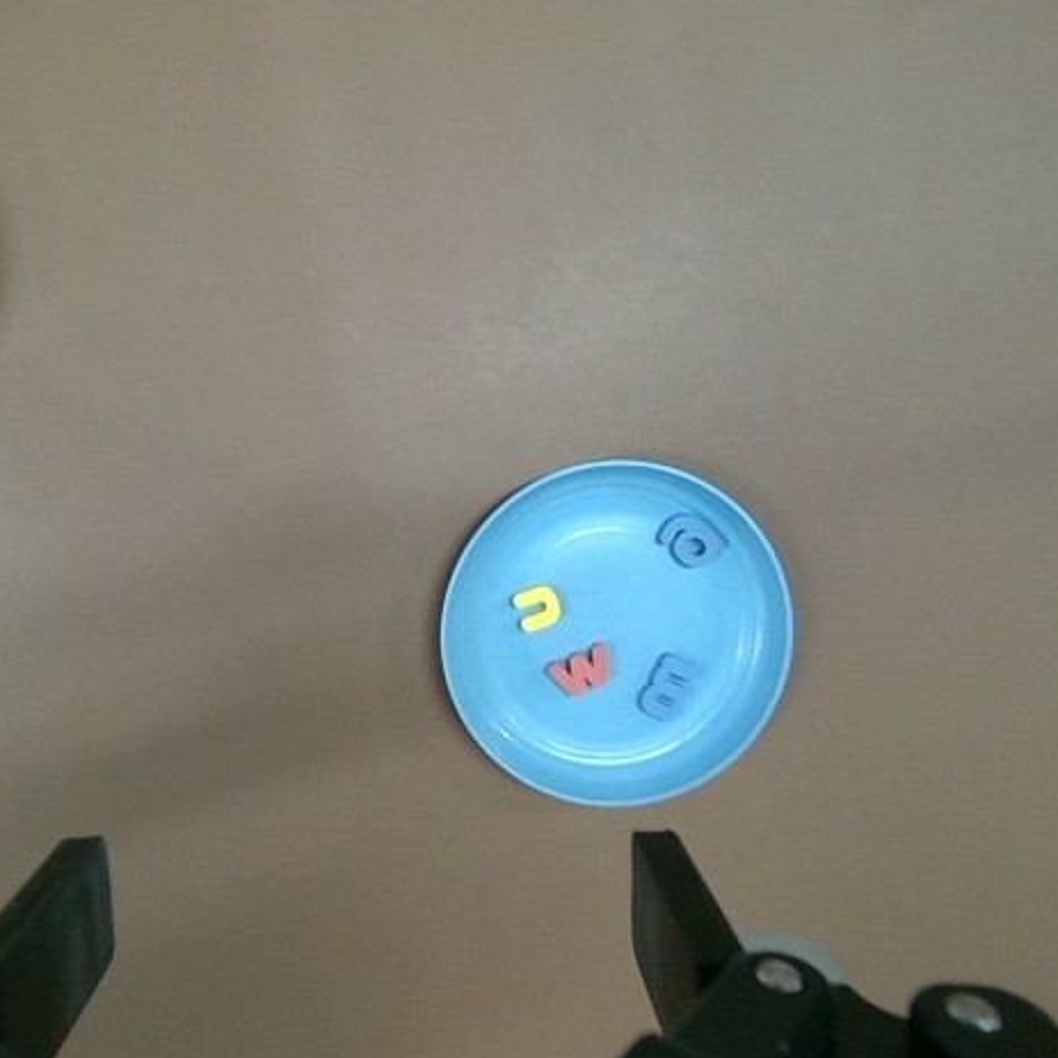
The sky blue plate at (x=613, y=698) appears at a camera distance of 521 mm.
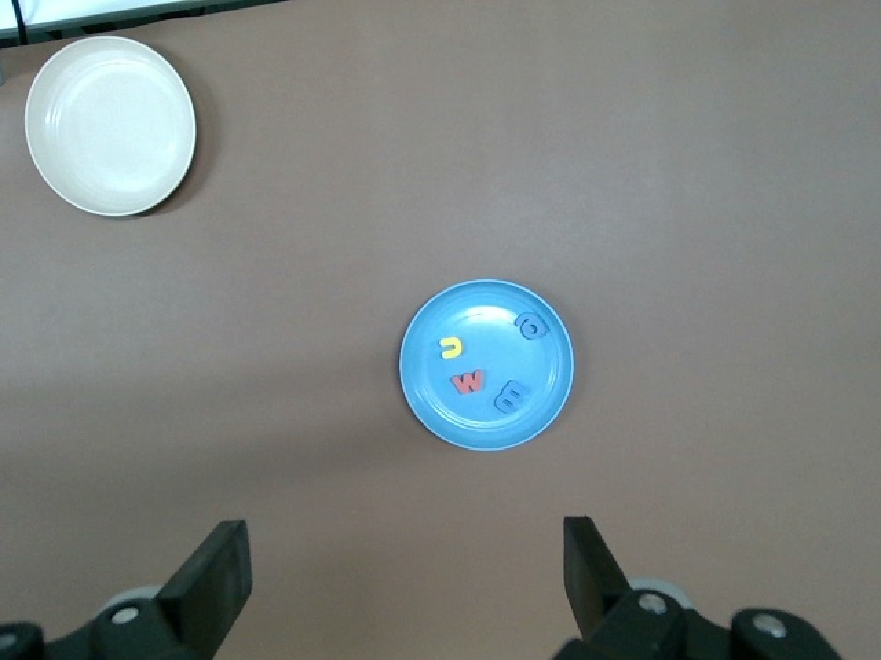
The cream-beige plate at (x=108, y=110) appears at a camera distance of 616 mm.
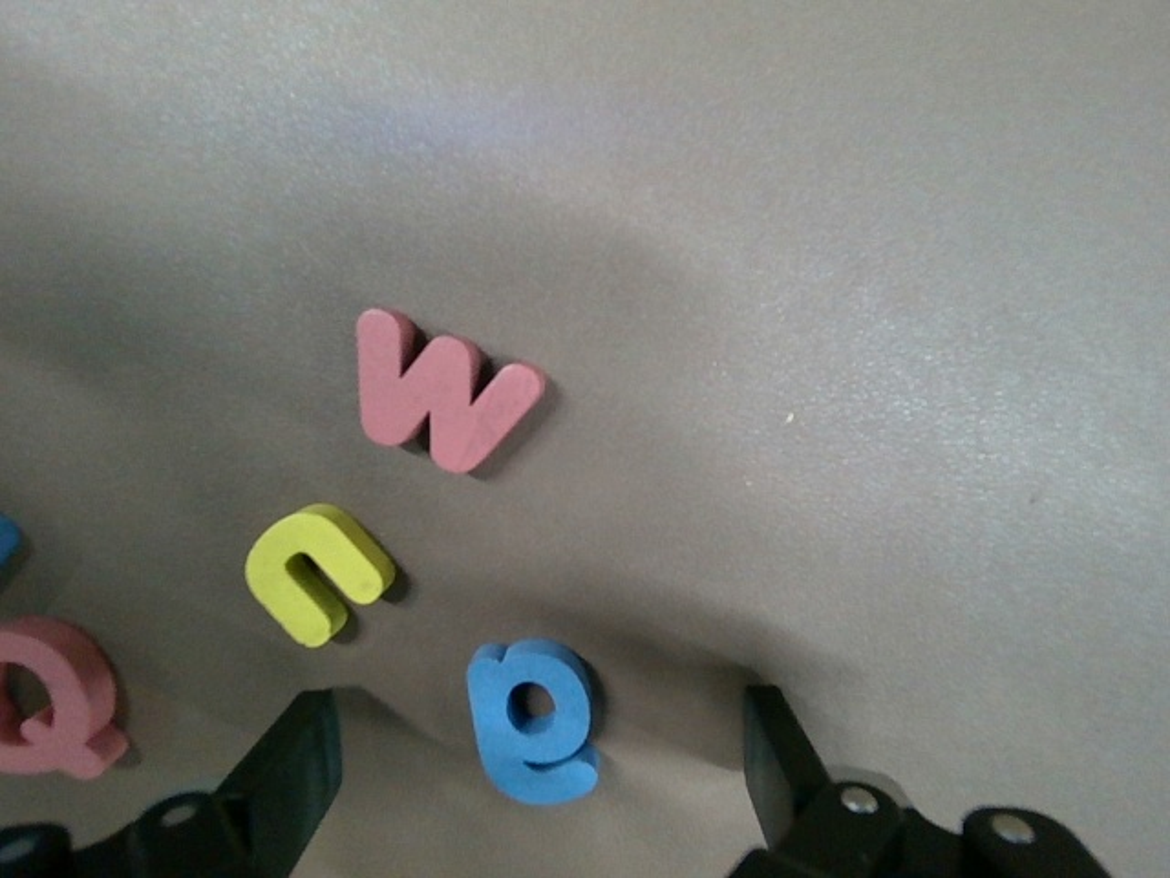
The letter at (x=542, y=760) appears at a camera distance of 143 mm.
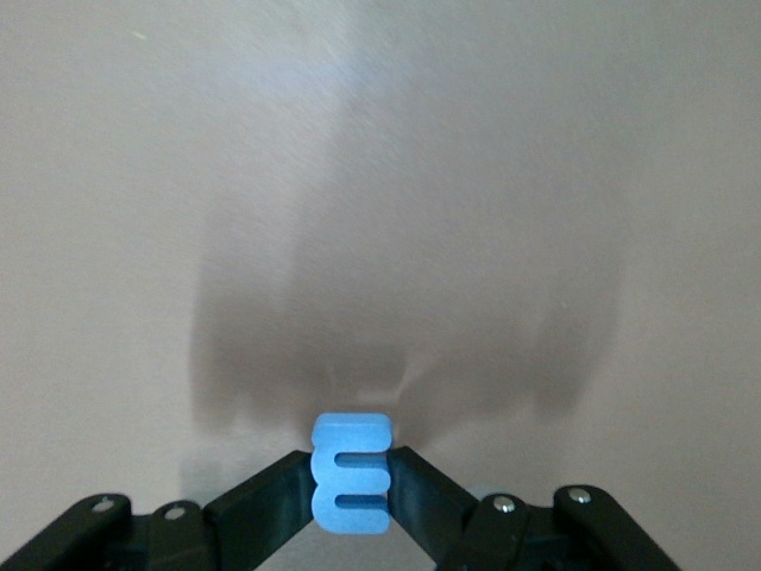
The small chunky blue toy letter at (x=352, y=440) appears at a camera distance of 134 mm.
